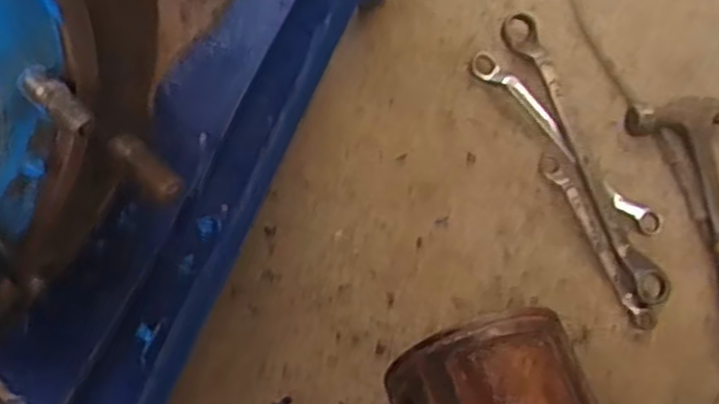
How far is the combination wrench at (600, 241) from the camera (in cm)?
71.9
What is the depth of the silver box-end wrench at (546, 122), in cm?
74.1
